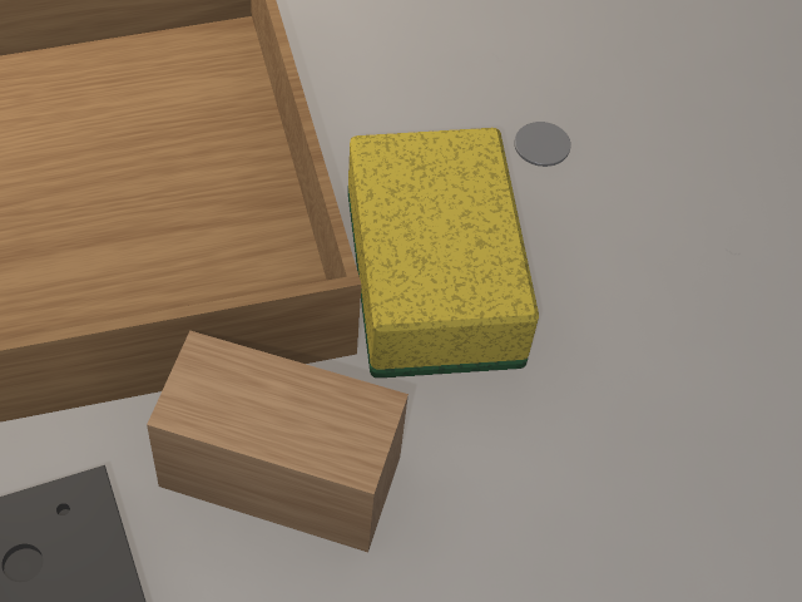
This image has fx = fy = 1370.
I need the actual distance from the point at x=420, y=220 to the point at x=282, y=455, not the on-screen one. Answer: 126 mm
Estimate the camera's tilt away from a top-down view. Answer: 34 deg
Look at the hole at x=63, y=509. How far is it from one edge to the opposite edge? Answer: 5 mm
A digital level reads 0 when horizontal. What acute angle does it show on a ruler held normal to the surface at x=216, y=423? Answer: 90 deg
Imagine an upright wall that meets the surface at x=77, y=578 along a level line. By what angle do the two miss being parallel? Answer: 90 deg
